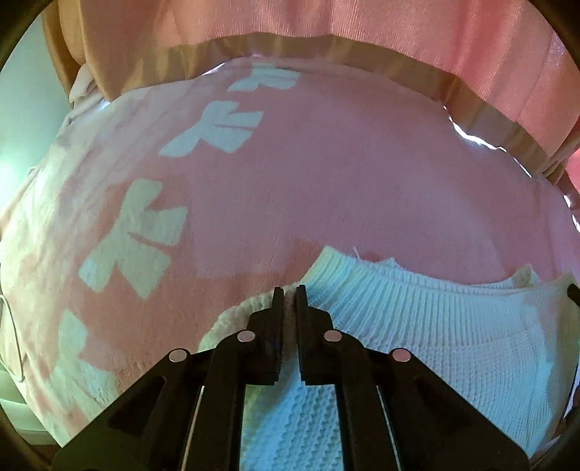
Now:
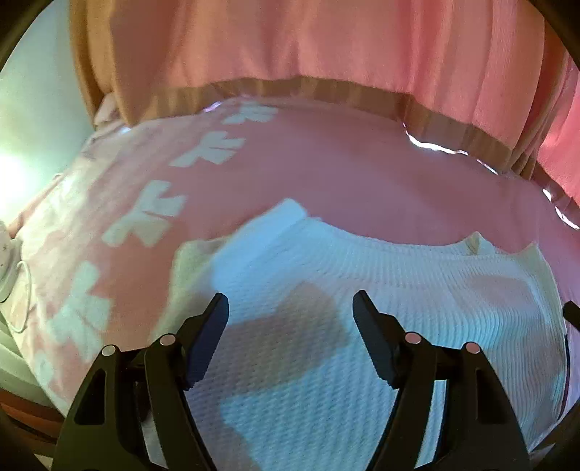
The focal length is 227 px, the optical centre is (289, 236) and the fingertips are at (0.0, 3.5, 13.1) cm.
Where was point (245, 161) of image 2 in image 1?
[266, 148]
